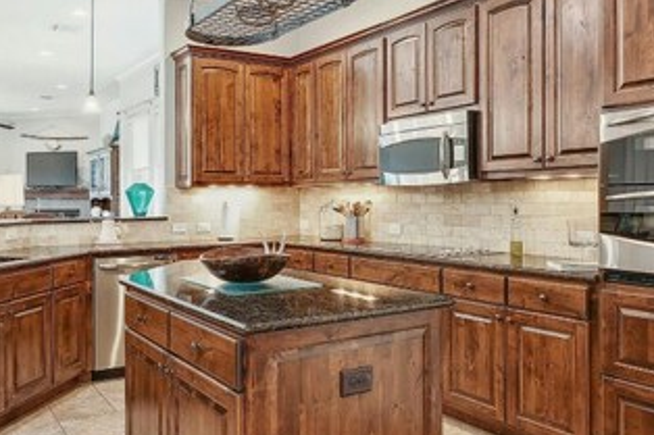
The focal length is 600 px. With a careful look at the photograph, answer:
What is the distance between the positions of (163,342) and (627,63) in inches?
90.7

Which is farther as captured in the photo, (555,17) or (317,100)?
(317,100)

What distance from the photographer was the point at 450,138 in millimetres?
3952

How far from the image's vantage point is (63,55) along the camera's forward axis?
735 centimetres

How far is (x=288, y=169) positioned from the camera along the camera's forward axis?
17.9ft

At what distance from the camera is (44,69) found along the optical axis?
8067 millimetres

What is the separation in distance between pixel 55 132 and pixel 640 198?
11.1m

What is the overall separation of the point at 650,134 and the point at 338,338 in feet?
5.59

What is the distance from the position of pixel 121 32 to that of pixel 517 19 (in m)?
4.45

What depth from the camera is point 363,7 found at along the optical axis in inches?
205

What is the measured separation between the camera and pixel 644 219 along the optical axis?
108 inches

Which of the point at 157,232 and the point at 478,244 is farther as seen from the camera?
the point at 157,232

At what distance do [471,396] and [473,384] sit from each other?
0.08m

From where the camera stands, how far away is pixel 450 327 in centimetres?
354

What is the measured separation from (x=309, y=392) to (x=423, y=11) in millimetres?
3154

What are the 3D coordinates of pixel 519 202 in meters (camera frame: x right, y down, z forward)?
(1.20, -0.08, 4.03)

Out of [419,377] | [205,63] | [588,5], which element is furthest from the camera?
[205,63]

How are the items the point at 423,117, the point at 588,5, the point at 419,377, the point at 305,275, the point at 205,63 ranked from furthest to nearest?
1. the point at 205,63
2. the point at 423,117
3. the point at 588,5
4. the point at 305,275
5. the point at 419,377

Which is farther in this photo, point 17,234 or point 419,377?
point 17,234

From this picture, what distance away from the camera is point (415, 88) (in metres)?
4.30

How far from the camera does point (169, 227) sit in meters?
5.20

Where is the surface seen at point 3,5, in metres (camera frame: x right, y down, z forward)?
(-3.06, -1.99, 5.43)

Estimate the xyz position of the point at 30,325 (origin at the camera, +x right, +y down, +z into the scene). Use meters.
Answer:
(-1.82, 0.66, 3.47)
